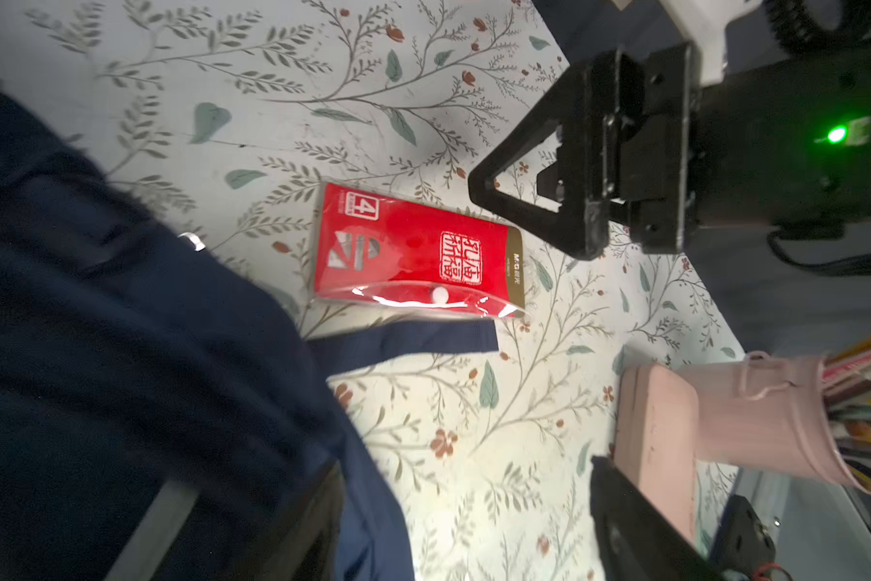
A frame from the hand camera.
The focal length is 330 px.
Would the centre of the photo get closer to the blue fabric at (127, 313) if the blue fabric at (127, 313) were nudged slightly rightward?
yes

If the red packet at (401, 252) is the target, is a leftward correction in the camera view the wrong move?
no

